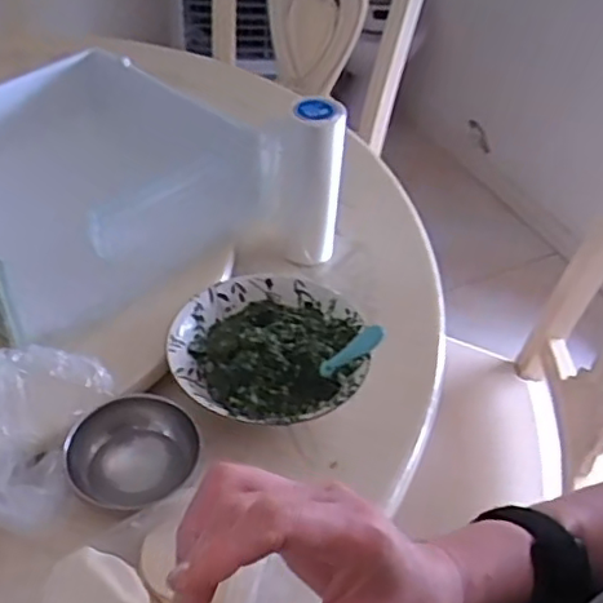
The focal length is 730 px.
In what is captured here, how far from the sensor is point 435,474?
1035mm

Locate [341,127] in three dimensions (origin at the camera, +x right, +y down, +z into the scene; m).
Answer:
(0.042, -0.184, 0.792)

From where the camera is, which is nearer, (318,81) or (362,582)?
(362,582)

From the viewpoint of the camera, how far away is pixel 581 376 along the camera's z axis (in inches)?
39.44

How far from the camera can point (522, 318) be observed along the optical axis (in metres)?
1.641

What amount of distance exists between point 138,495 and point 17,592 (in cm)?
13.0

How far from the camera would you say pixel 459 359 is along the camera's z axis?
1.128 m

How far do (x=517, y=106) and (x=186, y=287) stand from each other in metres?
1.112

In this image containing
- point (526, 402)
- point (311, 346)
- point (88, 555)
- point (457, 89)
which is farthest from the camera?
point (457, 89)

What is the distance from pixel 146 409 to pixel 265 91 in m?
0.615

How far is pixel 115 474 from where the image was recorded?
656 mm

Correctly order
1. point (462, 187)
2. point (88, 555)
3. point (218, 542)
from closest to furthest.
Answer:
1. point (218, 542)
2. point (88, 555)
3. point (462, 187)

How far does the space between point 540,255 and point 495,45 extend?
46.1 centimetres

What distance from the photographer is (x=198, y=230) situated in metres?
0.850

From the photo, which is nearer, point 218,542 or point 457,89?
point 218,542

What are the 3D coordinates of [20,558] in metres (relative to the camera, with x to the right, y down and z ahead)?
(-0.253, 0.231, 0.638)

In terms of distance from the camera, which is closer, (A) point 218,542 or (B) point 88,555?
(A) point 218,542

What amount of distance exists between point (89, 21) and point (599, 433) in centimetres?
146.1

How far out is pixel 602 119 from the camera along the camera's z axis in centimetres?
170.9

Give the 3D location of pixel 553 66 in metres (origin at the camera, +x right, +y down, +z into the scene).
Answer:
(0.519, -0.483, 1.562)

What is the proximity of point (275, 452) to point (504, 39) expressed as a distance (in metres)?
1.096

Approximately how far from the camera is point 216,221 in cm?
86.0

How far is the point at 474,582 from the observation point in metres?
0.328
